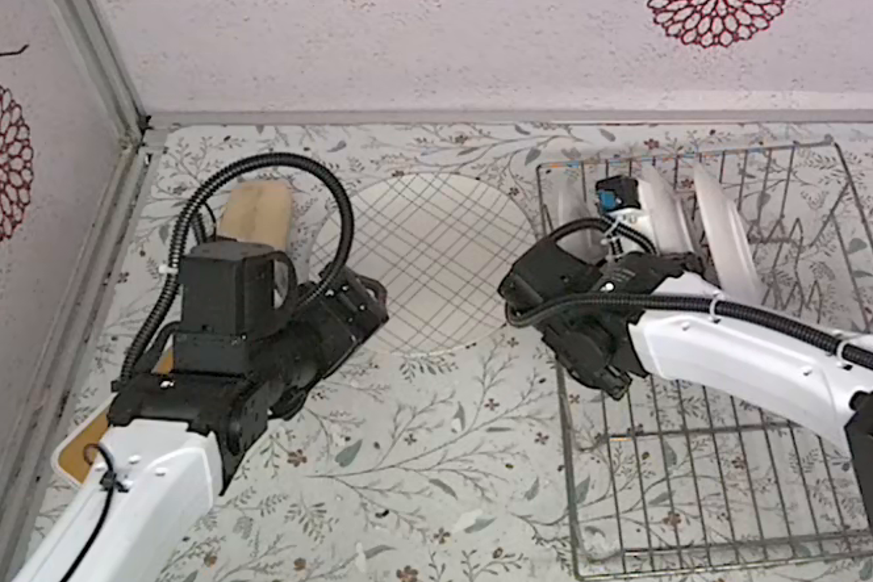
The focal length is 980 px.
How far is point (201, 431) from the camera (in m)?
0.577
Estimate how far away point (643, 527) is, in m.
0.891
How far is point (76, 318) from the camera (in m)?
1.094
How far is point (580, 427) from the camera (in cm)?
97.0
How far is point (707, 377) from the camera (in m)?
0.646
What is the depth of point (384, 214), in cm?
114.2
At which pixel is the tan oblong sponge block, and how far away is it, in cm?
(257, 212), 108.9 cm
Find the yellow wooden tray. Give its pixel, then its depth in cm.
(71, 455), 89.2 cm
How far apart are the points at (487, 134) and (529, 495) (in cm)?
47.3
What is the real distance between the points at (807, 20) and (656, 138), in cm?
23.0
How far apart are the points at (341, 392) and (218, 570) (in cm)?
20.2
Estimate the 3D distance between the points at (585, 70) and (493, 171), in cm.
17.9
